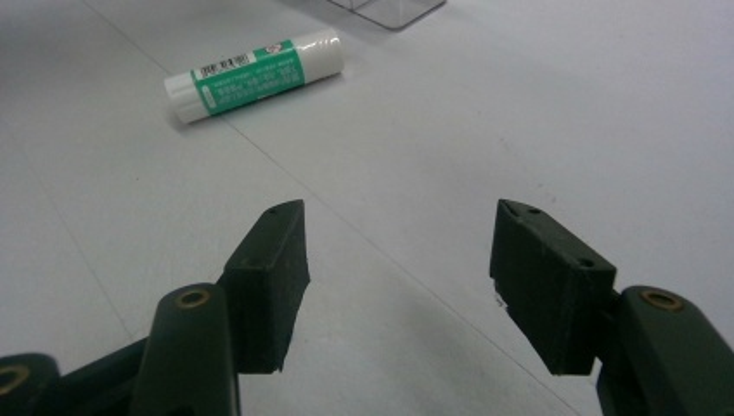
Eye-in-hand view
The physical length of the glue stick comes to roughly ten centimetres.
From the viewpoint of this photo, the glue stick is twenty centimetres away.
